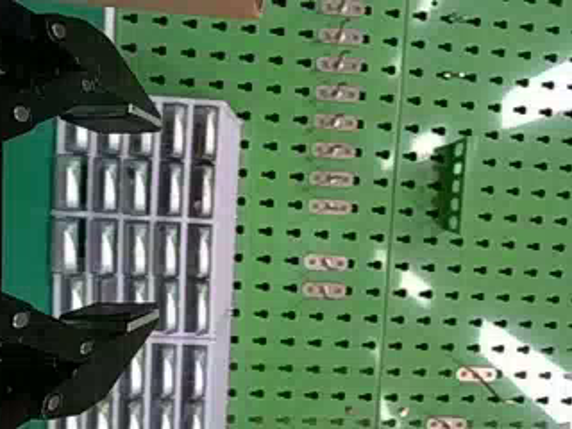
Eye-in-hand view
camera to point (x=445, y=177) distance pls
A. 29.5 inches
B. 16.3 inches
A. 29.5 inches
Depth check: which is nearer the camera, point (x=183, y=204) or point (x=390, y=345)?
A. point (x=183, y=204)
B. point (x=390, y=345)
A. point (x=183, y=204)
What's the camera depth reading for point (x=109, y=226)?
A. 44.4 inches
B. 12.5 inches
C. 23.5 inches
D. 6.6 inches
C. 23.5 inches
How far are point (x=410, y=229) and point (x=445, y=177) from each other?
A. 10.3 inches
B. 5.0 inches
B. 5.0 inches
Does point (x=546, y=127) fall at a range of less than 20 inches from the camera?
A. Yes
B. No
B. No
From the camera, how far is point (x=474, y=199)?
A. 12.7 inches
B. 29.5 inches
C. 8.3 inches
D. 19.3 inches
B. 29.5 inches
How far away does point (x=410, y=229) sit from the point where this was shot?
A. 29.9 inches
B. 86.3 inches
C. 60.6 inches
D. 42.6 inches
A. 29.9 inches
